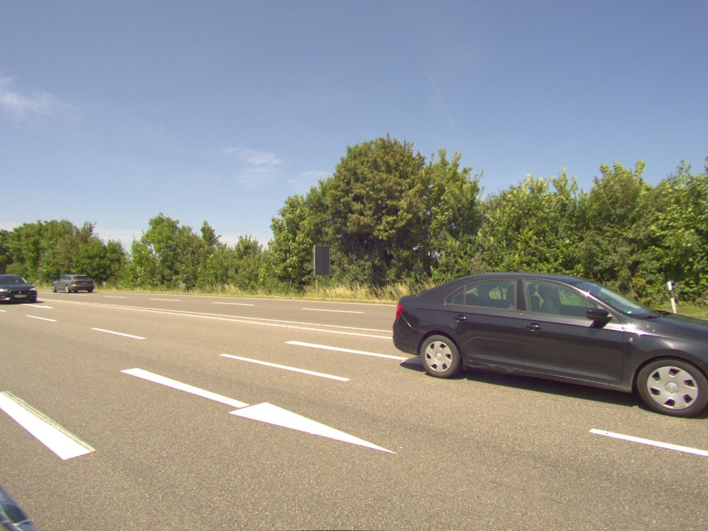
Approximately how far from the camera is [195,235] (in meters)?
40.9

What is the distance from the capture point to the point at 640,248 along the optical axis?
18.1m

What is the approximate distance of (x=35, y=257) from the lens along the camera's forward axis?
57448mm

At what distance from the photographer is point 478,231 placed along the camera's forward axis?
22853 millimetres

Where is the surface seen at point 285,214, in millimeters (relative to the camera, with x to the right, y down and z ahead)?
(-4937, -3542, 31412)

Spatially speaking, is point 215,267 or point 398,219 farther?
point 215,267

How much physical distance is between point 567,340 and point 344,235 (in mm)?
22158

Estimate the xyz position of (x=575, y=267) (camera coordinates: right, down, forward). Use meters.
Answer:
(9.17, 0.06, 18.66)

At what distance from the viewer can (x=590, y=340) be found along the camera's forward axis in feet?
16.3

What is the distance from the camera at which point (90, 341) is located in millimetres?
9603

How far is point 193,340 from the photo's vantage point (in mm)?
9835

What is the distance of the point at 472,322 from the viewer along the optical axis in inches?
233

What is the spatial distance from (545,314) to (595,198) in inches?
685

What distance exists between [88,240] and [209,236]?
19.9 meters

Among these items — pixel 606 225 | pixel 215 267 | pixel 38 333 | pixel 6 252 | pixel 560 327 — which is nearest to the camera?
pixel 560 327

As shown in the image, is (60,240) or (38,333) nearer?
(38,333)

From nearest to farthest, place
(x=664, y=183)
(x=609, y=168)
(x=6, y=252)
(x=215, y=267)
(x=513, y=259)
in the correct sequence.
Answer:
(x=664, y=183), (x=513, y=259), (x=609, y=168), (x=215, y=267), (x=6, y=252)

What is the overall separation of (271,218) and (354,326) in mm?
20923

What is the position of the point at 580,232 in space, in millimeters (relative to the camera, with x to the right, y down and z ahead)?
(9798, -1391, 19502)

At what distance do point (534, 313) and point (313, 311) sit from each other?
477 inches

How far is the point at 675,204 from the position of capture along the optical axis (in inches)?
728

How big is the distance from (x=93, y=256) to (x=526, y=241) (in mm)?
46251

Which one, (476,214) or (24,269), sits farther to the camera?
(24,269)
